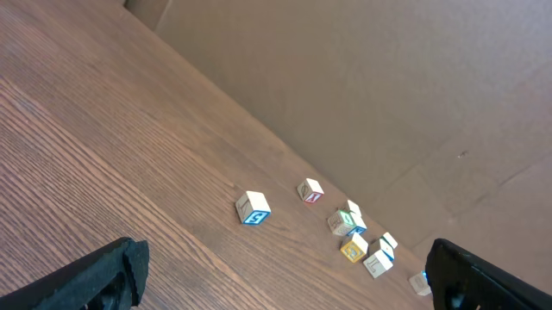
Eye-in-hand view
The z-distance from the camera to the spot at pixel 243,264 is 31 cm.
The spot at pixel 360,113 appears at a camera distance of 59 cm.
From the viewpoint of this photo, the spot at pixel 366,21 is 54 cm away.
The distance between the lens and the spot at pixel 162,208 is 30 cm.
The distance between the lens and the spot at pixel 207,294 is 26 cm.
